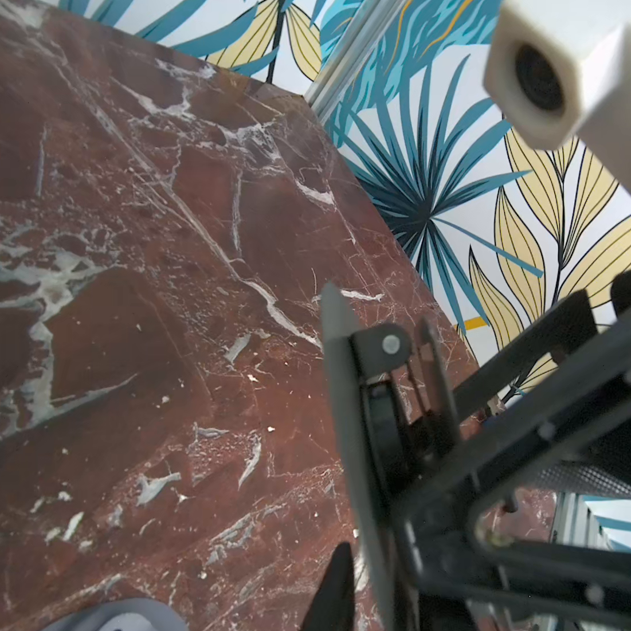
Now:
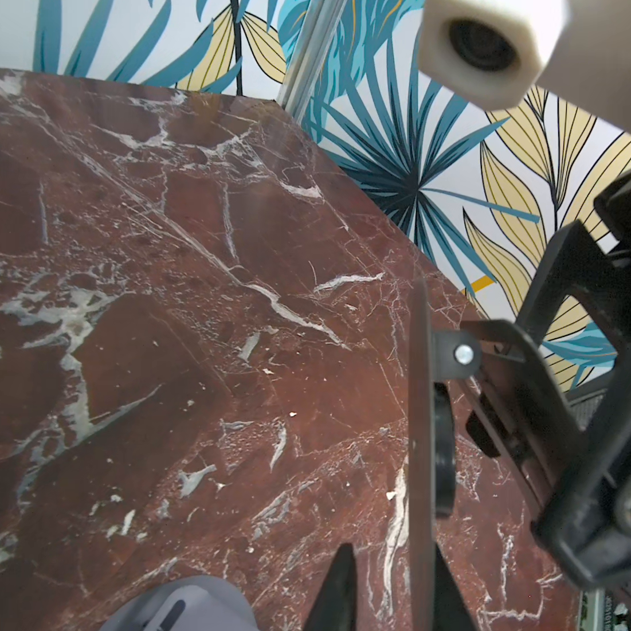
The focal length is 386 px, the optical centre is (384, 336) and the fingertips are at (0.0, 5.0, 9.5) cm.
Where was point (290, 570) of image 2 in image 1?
[241, 604]
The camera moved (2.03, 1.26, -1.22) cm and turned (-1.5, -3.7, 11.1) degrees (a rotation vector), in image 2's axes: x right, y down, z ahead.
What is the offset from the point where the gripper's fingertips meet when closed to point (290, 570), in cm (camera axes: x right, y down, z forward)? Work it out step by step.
In image 1: (241, 604)
Lens distortion: small
Without the rotation = (241, 604) rotated by (1.5, 3.7, -11.1) degrees = (322, 604)
Parallax in y = 604 − 570 = 34 px
Pixels from centre = 604 − 336 = 268 px
Depth = (focal length × move down − pixels from centre × move ahead) / parallax = (386 × 1.26 − 268 × (-1.22)) / 34 = (486.36 − (-326.96)) / 34 = 813.32 / 34 = 23.9 cm
Right of the camera ≈ -5.9 cm
Down from the camera ≈ 13.6 cm
From the fingertips = (right, down, depth) − fingertips = (-5.9, 13.6, 23.9) − (0.0, 5.0, 9.5) = (-5.9, 8.6, 14.4) cm
Would closing now pinch that exact spot? no
